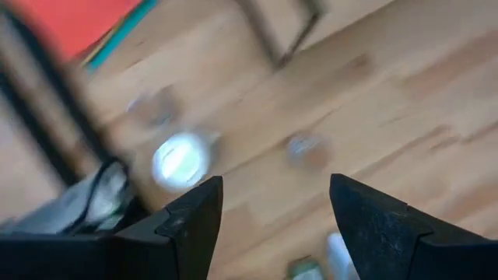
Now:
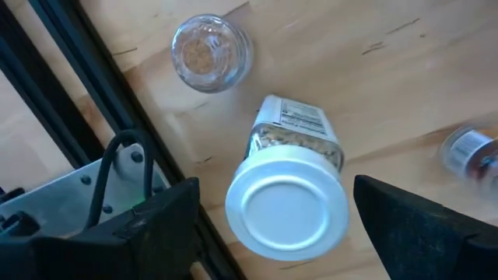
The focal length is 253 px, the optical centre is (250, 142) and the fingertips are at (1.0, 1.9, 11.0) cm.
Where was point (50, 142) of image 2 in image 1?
[41, 179]
